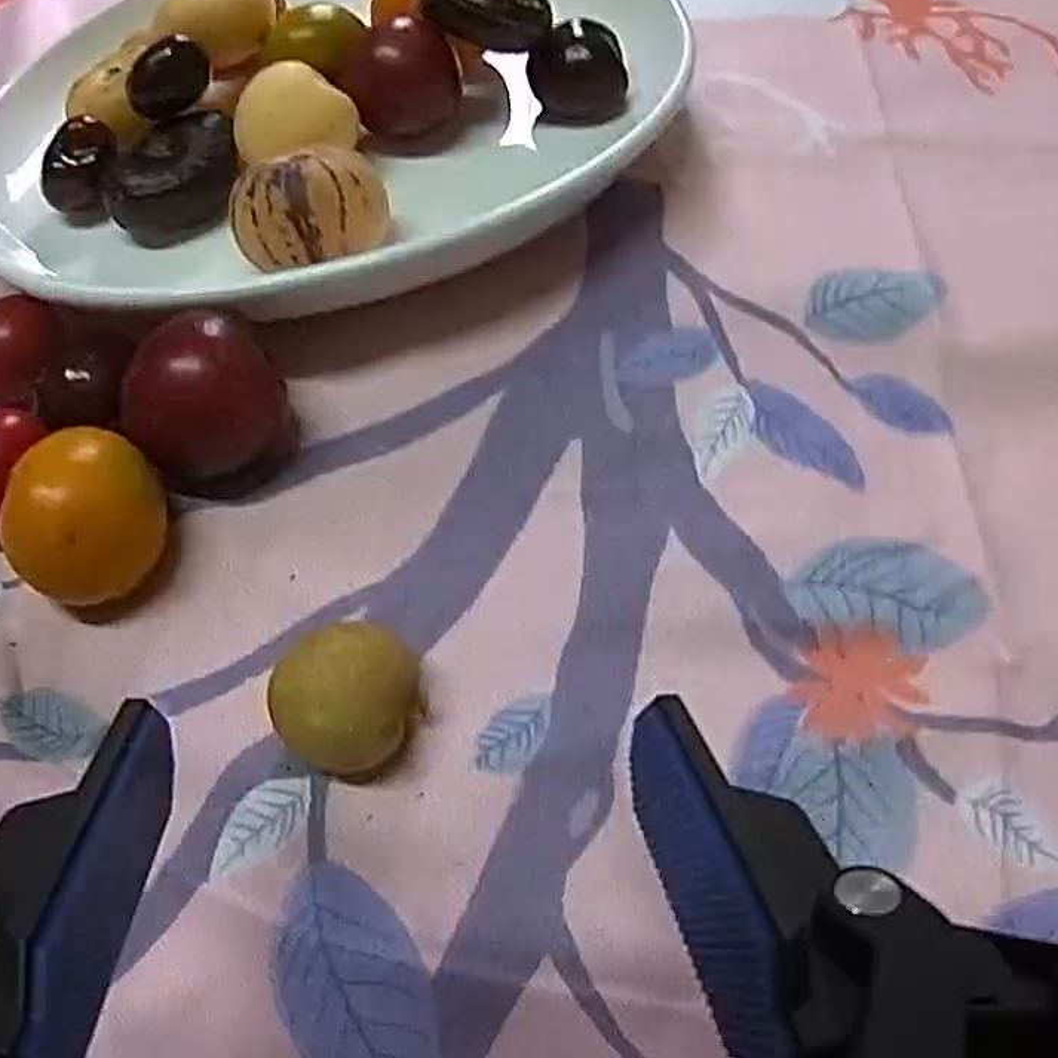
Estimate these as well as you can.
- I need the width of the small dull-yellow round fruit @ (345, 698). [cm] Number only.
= 2.8
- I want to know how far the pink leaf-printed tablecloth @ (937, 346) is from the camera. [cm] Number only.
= 19.9
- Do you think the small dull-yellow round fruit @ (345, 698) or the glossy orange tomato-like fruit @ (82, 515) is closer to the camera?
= small dull-yellow round fruit
